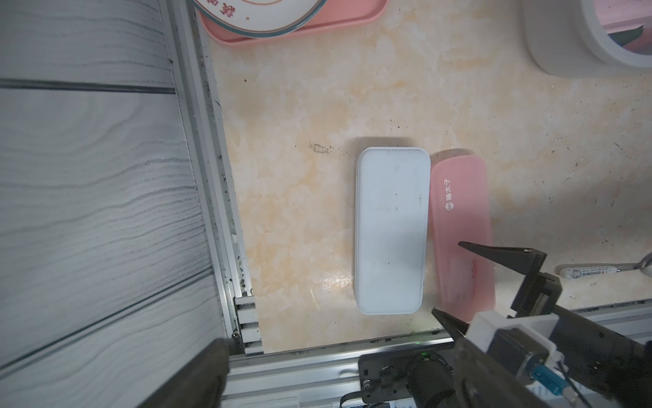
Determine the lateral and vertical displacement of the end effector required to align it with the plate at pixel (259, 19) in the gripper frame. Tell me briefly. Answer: The gripper should go 8.4 cm left and 15.7 cm up.
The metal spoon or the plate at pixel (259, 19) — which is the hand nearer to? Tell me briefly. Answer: the plate
